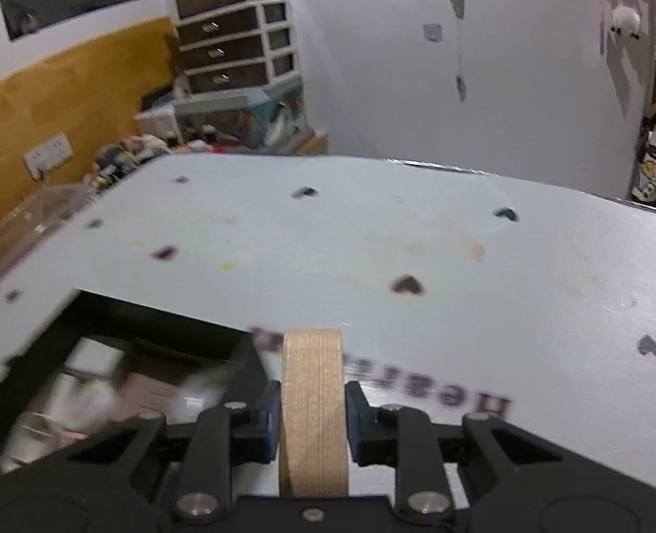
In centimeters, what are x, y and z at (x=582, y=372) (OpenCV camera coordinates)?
(19.6, 7.7, 25.0)

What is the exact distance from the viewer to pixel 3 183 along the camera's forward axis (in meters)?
0.876

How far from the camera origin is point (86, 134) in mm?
1113

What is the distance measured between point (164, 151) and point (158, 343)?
104.9 cm

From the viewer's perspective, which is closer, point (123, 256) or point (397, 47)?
point (123, 256)

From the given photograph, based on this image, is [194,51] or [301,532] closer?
[301,532]

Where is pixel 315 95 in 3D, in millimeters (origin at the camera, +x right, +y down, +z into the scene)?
(-42, -600, 1297)

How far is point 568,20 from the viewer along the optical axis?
0.780m

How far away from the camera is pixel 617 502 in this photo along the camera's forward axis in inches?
1.71

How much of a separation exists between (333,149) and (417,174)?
0.926 m

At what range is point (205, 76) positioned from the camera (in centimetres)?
115.8

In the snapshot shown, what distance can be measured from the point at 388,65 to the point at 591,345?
43.73 inches

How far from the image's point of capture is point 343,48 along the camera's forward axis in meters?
1.153

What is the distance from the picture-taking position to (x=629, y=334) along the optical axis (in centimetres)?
26.5

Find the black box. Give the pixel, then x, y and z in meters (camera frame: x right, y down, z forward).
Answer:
(139, 349), at (-0.160, 0.068, 0.302)

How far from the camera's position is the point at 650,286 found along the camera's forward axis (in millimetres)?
302

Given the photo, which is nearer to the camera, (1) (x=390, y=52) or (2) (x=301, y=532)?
(2) (x=301, y=532)

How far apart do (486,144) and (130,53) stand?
1288mm
